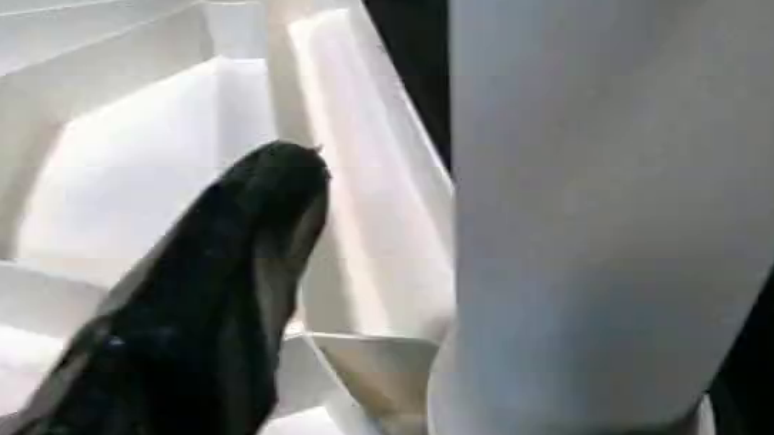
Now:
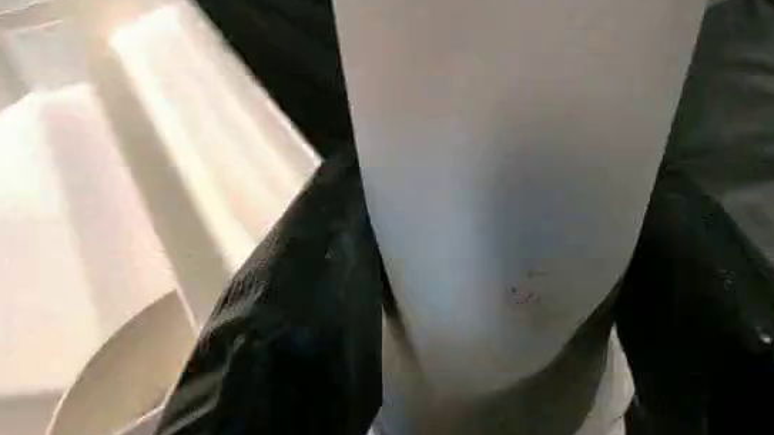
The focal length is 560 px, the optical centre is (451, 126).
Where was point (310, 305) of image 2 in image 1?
on the gripper
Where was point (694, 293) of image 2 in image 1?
on the gripper
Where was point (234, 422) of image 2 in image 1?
on the gripper
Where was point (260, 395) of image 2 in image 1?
on the gripper
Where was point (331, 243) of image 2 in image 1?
on the gripper
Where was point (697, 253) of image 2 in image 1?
on the gripper
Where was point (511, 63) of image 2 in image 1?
out of view
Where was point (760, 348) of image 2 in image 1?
on the gripper
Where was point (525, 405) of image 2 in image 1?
out of view
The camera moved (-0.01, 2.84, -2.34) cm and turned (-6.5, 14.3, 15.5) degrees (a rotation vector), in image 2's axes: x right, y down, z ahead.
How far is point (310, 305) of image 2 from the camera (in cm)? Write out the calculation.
Same point in image 1: it moves with the camera, so can't triangulate
Depth by eye ≈ 6.3 cm
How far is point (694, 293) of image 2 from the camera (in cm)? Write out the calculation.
Same point in image 1: it moves with the camera, so can't triangulate
Depth by eye ≈ 6.8 cm
